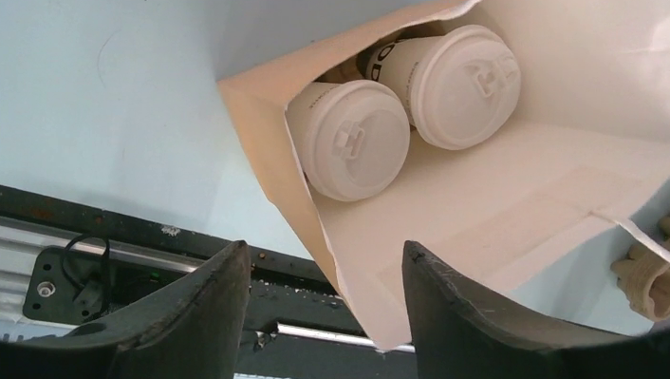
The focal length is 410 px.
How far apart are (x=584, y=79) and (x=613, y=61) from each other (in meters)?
0.024

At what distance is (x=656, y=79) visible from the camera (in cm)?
23.6

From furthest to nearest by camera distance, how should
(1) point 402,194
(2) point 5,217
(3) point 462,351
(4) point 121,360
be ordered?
1. (2) point 5,217
2. (1) point 402,194
3. (3) point 462,351
4. (4) point 121,360

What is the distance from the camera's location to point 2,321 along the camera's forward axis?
1.194 ft

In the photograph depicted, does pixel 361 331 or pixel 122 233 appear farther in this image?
pixel 361 331

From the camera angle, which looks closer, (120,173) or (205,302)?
(205,302)

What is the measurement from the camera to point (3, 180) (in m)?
0.338

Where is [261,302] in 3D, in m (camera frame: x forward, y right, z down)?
(0.453, -0.083, 0.127)

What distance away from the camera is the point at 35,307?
0.366 meters

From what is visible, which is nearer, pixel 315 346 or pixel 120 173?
pixel 120 173

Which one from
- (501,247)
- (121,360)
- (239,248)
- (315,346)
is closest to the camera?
(121,360)

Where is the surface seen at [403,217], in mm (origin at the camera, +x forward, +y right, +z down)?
(285, 48, 19)

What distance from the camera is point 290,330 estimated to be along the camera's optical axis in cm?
47.2

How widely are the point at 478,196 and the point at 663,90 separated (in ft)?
0.385

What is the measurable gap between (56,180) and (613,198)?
0.418 metres

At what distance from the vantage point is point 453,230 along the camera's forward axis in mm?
253

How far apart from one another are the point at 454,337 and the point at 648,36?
242 mm

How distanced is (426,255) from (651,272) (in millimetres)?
648

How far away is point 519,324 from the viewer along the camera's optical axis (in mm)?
73

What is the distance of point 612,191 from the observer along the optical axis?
0.758 feet

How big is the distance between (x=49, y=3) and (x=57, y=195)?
0.157 metres

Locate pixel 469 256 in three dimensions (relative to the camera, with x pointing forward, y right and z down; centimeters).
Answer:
(22.5, 7.4, 3.7)

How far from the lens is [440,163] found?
0.334 meters
